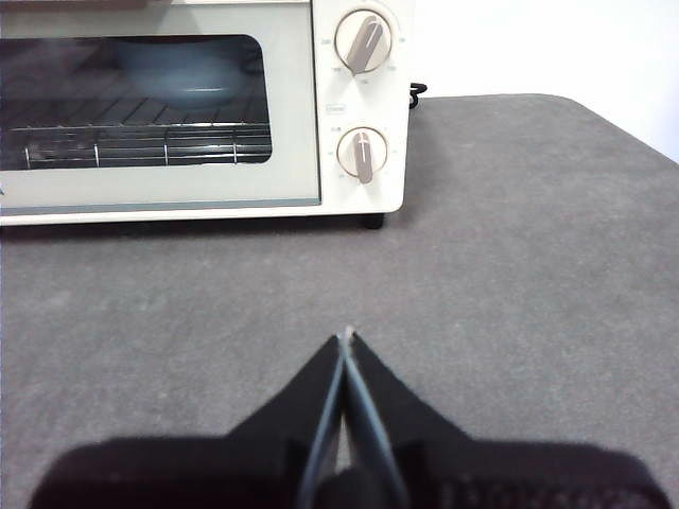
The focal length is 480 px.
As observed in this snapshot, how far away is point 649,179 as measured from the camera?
50.0 centimetres

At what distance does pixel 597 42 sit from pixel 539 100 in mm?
121

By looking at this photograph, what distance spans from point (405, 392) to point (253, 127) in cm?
28.4

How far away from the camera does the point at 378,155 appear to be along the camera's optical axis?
35.7cm

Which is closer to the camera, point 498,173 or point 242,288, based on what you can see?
point 242,288

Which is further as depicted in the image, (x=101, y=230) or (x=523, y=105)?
(x=523, y=105)

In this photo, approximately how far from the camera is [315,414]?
0.09 metres

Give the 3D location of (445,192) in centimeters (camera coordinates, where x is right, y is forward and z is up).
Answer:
(9.6, 47.2, 6.0)

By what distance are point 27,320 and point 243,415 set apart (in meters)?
0.17

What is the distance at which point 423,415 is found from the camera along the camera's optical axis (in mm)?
88

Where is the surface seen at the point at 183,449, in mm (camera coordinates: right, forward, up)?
(-19, 56, -23)

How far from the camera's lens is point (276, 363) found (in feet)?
0.93

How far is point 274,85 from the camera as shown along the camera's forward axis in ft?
1.07

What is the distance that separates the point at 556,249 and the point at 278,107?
0.799 feet

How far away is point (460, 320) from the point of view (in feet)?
1.04

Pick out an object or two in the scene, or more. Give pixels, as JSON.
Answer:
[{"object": "blue bowl", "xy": [175, 69]}, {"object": "wire rack", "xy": [139, 143]}]

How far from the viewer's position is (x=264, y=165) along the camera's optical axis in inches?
14.09

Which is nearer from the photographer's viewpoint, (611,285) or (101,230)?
(611,285)
